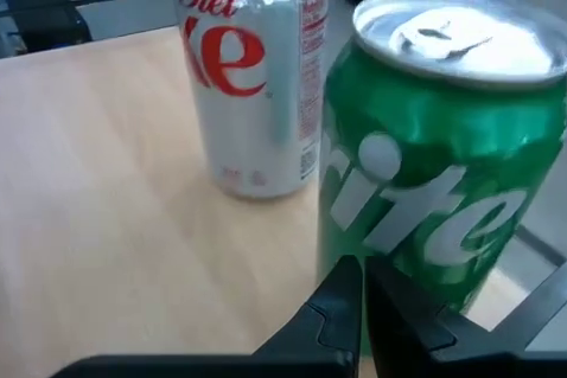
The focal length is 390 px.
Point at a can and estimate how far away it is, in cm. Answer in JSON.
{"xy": [445, 116], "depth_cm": 8.2}
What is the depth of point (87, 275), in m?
0.18
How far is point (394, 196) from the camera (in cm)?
9.2
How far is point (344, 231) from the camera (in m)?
0.11
